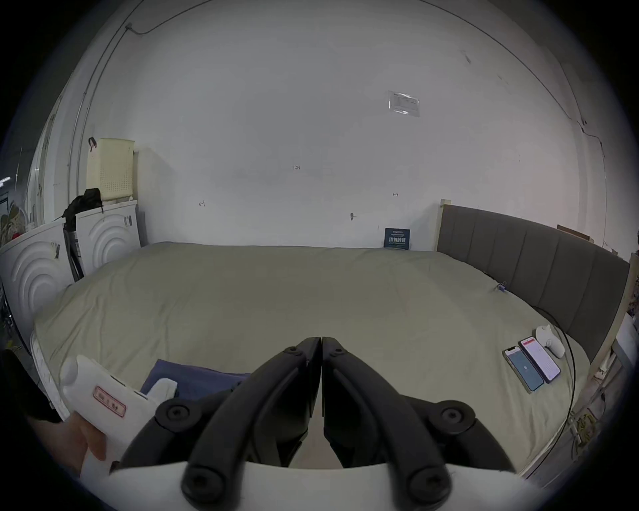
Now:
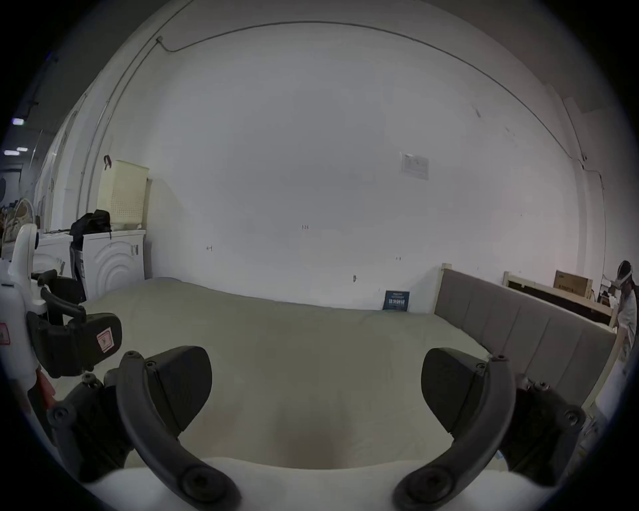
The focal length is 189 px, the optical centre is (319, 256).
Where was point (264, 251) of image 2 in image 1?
[256, 196]
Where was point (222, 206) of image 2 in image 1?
[210, 160]
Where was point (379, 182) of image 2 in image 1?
[369, 120]
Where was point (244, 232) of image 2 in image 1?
[235, 181]
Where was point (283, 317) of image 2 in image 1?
[280, 257]
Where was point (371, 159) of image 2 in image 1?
[359, 99]
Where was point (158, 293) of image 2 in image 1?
[153, 255]
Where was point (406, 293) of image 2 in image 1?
[407, 231]
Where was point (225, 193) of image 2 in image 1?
[212, 147]
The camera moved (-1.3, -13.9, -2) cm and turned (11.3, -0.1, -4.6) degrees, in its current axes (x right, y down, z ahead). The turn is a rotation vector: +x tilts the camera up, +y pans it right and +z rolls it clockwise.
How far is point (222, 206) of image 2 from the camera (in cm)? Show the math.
Match in image 1: (210, 160)
Lens distortion: too large to triangulate
Depth by eye ~ 110.4 cm
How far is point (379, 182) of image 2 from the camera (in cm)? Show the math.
Match in image 1: (369, 120)
Lens distortion: too large to triangulate
Depth by eye ~ 108.6 cm
